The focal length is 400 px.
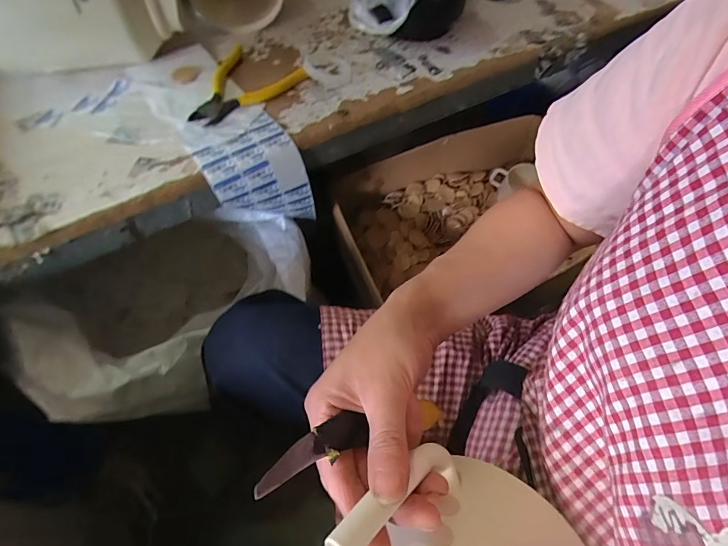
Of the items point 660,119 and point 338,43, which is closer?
point 660,119

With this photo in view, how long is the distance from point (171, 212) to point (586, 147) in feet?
1.323

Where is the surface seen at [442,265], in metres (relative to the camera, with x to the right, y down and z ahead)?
(0.063, -0.006, 0.320)

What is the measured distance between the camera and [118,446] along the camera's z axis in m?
0.717

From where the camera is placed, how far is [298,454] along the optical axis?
0.676 feet

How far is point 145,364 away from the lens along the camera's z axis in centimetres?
46.8

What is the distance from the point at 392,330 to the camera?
266 millimetres

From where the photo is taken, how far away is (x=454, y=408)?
40.8 centimetres

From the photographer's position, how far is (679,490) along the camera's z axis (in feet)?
0.562

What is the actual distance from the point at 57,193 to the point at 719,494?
545mm

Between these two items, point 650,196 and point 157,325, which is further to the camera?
point 157,325

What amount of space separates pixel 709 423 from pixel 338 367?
0.609 ft

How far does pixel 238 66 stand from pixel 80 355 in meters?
0.413

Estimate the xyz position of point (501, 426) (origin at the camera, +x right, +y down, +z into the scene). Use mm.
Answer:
(126, 141, 363)

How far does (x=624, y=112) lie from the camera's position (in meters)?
0.267

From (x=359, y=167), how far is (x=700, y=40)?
0.504 m

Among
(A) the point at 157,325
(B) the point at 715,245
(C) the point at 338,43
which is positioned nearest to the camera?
(B) the point at 715,245

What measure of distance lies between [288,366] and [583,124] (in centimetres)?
32.4

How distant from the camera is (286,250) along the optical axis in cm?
58.7

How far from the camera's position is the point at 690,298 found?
178mm

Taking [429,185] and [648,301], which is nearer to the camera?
[648,301]

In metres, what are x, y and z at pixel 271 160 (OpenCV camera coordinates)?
(-0.106, -0.129, 0.453)

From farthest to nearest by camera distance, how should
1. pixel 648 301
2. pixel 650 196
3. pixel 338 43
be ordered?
pixel 338 43 → pixel 650 196 → pixel 648 301
